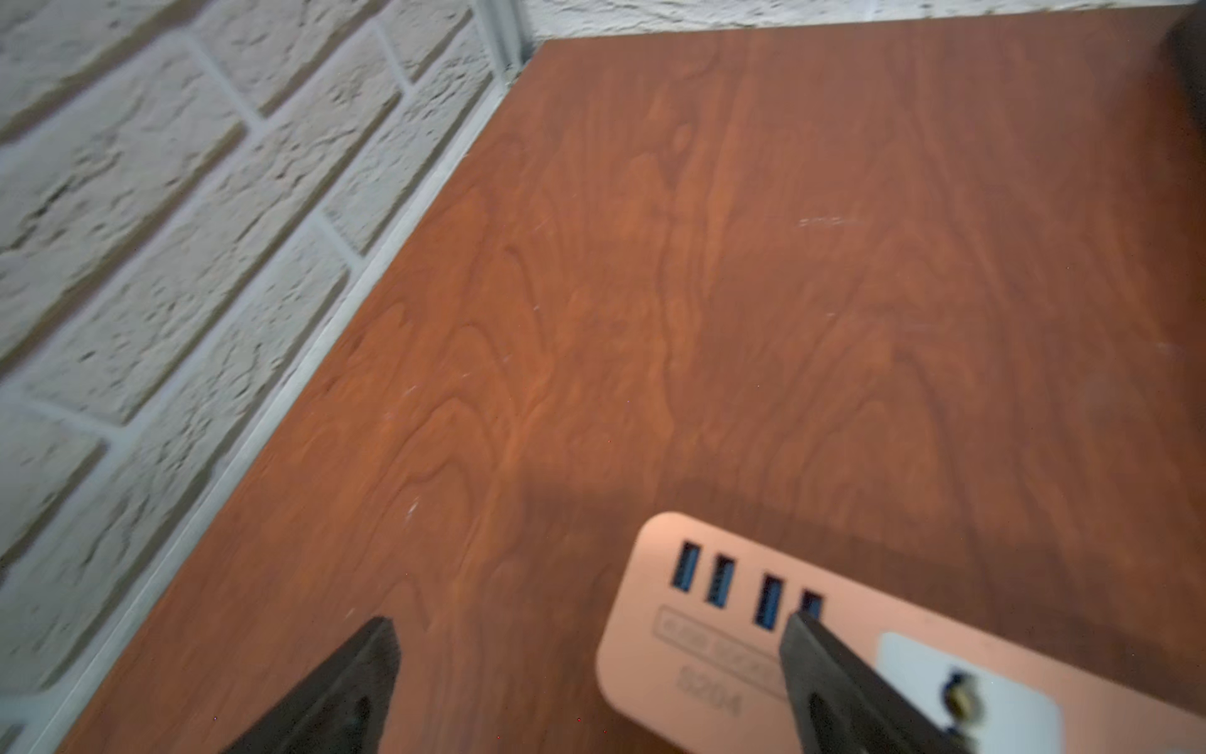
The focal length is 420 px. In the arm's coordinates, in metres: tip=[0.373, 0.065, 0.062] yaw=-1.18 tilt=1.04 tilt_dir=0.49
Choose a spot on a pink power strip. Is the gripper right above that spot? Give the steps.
Pink power strip: pixel (717, 651)
Where the gripper would land: (609, 633)
Gap right in the image ≈ 0.027 m
Gap up in the image ≈ -0.005 m
Image right, in the arm's axes = (cos(yaw), sin(yaw)) = (cos(-1.18), sin(-1.18)) = (0.381, -0.925)
Image up, in the arm's axes = (-sin(yaw), cos(yaw)) = (0.925, 0.381)
Move = gap right × image right + gap up × image up = 0.027 × (0.381, -0.925) + (-0.005) × (0.925, 0.381) = (0.006, -0.027) m
Goal = tip + move = (0.373, 0.065) + (0.006, -0.027) = (0.379, 0.038) m
Distance to move = √(0.006² + (-0.027)²) = 0.028 m
Lined up (within 0.02 m)? 0.028 ≥ 0.02, so no
